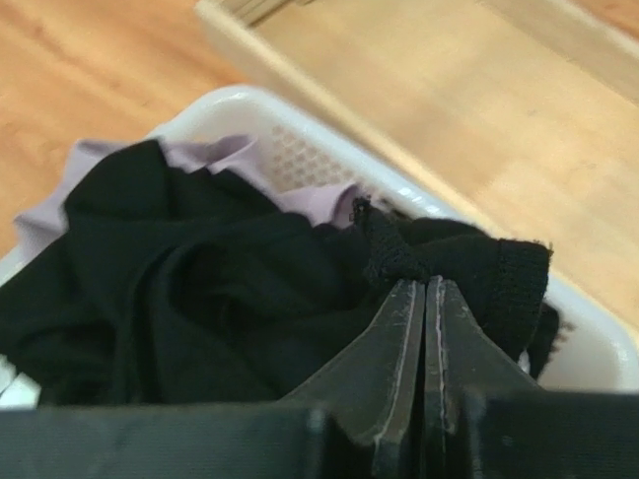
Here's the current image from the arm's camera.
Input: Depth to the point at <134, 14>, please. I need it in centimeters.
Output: Around 65.0 cm
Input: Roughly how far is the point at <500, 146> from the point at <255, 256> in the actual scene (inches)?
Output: Around 11.5 in
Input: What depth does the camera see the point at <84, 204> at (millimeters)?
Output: Around 334 mm
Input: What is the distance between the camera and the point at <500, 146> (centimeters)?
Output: Around 53.0 cm
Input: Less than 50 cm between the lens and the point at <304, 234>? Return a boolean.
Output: True
